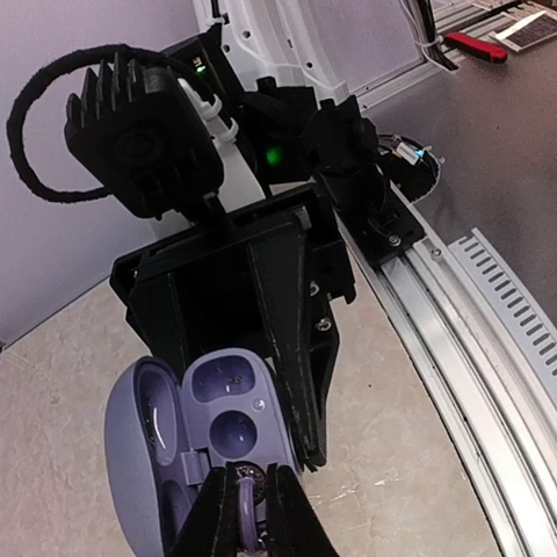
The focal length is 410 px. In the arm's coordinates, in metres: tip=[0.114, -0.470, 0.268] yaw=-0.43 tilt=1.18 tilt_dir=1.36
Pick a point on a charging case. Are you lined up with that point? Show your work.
Charging case: at (170, 432)
Where the gripper would land if lowered vertically: (250, 482)
Gap right in the picture ≈ -0.021 m
Gap up in the picture ≈ 0.015 m
Picture right, in the arm's axes = (cos(yaw), sin(yaw)) = (cos(-0.43), sin(-0.43)) = (0.909, -0.417)
Picture up, in the arm's axes = (-sin(yaw), cos(yaw)) = (0.417, 0.909)
Move = gap right · picture right + gap up · picture up = -0.021 · (0.909, -0.417) + 0.015 · (0.417, 0.909) = (-0.013, 0.022) m
Target = tip + move = (0.114, -0.470) + (-0.013, 0.022) = (0.101, -0.448) m
Distance to move = √((-0.013)² + 0.022²) = 0.026 m
Lined up (within 0.02 m)? 0.026 ≥ 0.02, so no
